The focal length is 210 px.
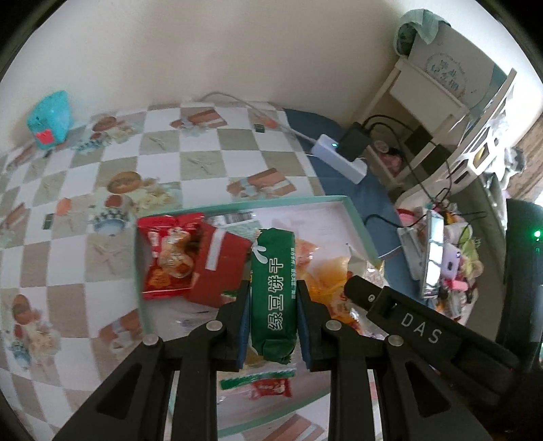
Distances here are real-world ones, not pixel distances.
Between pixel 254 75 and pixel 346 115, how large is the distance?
30.1 cm

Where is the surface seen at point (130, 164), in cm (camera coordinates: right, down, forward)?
(-20.3, -10.1, 24.1)

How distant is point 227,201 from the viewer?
0.263m

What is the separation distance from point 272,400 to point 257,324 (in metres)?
0.147

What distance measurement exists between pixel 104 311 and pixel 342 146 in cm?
43.2

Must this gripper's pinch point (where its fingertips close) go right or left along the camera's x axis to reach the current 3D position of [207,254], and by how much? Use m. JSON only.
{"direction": "left", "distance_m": 0.054}

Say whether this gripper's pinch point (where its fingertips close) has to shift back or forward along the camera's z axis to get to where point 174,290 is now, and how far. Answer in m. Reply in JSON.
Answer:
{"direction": "forward", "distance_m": 0.048}

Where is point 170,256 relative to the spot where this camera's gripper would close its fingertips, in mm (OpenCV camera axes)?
(-87, -15, 36)

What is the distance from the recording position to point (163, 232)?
0.177 metres

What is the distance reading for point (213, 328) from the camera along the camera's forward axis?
7.6 centimetres

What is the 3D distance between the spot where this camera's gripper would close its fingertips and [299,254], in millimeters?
72

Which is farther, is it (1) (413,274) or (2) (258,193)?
(1) (413,274)

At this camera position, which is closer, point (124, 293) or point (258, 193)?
point (124, 293)

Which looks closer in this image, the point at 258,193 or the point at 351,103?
the point at 258,193

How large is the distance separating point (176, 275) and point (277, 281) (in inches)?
4.55

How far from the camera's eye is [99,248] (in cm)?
18.0

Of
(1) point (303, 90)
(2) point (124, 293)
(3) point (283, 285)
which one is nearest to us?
(3) point (283, 285)

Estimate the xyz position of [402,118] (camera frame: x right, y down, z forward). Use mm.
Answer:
(456, -396, 533)

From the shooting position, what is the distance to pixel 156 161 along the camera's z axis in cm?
25.6

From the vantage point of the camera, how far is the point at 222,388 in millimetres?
116

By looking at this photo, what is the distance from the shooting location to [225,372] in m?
0.133

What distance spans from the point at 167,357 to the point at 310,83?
1.743ft

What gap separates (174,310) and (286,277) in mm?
138

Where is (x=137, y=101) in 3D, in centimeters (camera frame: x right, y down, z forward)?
(-26.3, -26.0, 28.8)

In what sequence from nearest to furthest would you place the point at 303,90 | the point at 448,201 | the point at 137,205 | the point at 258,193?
1. the point at 137,205
2. the point at 258,193
3. the point at 303,90
4. the point at 448,201

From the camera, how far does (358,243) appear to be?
11.59 inches

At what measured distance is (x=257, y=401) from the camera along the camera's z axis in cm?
16.3
